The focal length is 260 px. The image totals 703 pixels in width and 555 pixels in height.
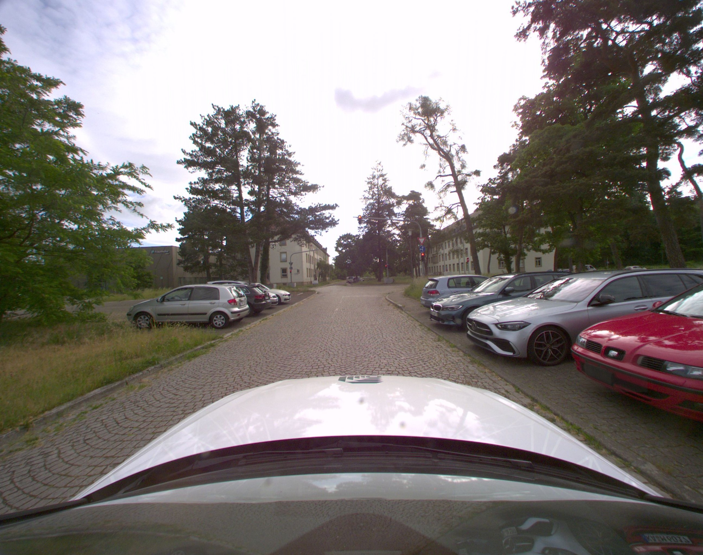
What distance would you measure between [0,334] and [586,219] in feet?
60.3

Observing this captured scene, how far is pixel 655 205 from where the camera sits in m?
10.8

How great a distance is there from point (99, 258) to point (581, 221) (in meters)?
16.7

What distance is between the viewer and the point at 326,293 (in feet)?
88.5

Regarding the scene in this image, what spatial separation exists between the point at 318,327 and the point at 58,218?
8.37 m

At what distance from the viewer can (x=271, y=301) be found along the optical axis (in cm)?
1239

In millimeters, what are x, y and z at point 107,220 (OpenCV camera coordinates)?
(-10615, -2325, 11223)

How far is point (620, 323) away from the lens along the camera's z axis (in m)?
3.24

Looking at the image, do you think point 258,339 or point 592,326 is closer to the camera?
point 592,326

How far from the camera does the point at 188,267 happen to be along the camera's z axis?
158 ft

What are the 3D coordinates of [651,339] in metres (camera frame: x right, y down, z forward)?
(3.06, 0.65, 2.73)

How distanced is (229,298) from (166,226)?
5.08 m

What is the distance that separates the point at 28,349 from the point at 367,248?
49426 mm

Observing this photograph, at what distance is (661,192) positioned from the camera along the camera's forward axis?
11085 mm

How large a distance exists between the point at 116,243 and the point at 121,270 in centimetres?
184

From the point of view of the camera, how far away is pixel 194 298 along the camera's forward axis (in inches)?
351

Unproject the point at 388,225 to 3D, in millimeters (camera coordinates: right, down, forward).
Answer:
(5848, -8996, 47777)

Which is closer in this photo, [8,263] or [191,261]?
[8,263]

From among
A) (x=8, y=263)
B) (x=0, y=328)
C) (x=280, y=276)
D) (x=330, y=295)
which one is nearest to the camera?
(x=8, y=263)

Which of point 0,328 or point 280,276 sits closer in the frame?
point 0,328

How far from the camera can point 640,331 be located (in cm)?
292

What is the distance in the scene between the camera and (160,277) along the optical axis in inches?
1993

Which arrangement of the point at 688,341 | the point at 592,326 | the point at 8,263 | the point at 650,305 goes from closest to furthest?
the point at 688,341, the point at 592,326, the point at 650,305, the point at 8,263
